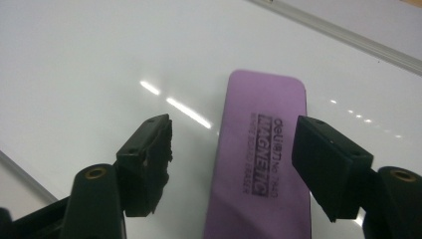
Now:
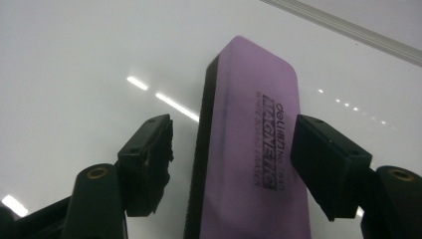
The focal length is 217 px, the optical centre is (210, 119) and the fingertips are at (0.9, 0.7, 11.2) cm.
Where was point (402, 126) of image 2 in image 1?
[418, 141]
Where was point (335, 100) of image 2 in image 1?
[349, 111]
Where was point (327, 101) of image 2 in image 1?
[340, 111]
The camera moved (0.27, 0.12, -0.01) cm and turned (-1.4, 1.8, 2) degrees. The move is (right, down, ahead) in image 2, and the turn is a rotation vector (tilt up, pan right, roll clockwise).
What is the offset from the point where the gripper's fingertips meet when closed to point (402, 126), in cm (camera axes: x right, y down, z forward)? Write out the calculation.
Same point in image 1: (418, 141)
Lens distortion: small
Corrected for the turn = (418, 141) rotated by (1.4, -1.8, -2) degrees = (405, 128)
Parallax in x = 405 − 402 = 3 px, too small to triangulate
Depth ≈ 15.2 cm
Right of the camera ≈ 13.6 cm
Down from the camera ≈ 0.5 cm
Offset = (right, down, depth) − fingertips = (13.6, 0.5, 15.2) − (0.9, 0.7, 11.2) = (12.7, -0.2, 4.0) cm
If I closed now, would that point be between the fingertips? no
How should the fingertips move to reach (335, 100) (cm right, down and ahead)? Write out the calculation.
Same point in image 1: (349, 111)
Lens distortion: small
Corrected for the turn = (349, 111) rotated by (1.4, -1.8, -2) degrees = (339, 101)
Parallax in x = 339 − 335 = 4 px, too small to triangulate
Depth ≈ 15.8 cm
Right of the camera = (x − centre x) × depth / focal length = (335 − 210) × 15.8 / 217 = 9.1 cm
Down from the camera = (y − centre y) × depth / focal length = (100 − 119) × 15.8 / 217 = -1.4 cm
Offset = (right, down, depth) − fingertips = (9.1, -1.4, 15.8) − (0.9, 0.7, 11.2) = (8.2, -2.1, 4.6) cm
If I closed now, would that point be between the fingertips? no
